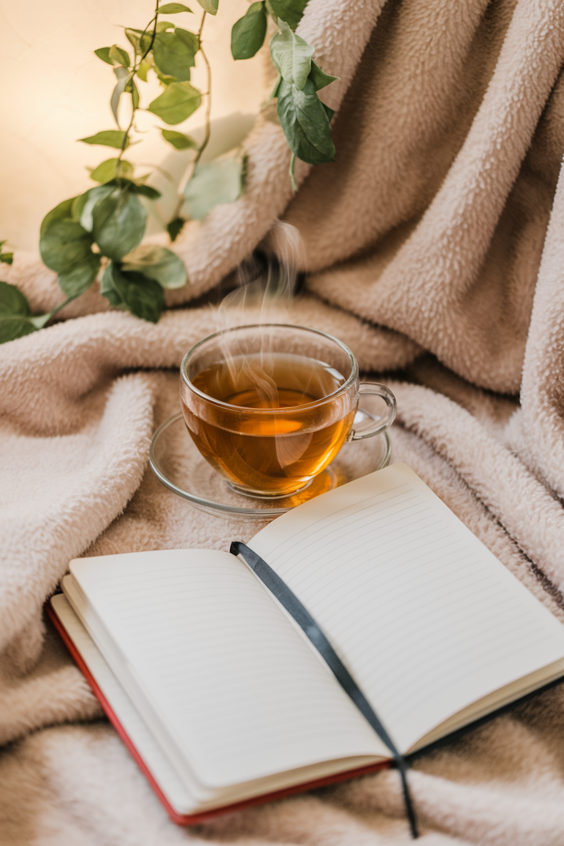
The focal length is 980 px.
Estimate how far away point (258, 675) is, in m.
0.456
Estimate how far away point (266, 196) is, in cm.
66.7
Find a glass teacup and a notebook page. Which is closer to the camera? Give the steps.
Glass teacup: pixel (275, 405), depth ≈ 60.3 cm
Notebook page: pixel (219, 664), depth ≈ 45.8 cm
Comparison: 45.8 < 60.3
Closer: notebook page
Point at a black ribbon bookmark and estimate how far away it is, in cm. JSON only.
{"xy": [328, 657], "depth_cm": 48.4}
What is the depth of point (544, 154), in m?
0.629
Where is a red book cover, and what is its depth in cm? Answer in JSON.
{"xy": [148, 773], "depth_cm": 43.3}
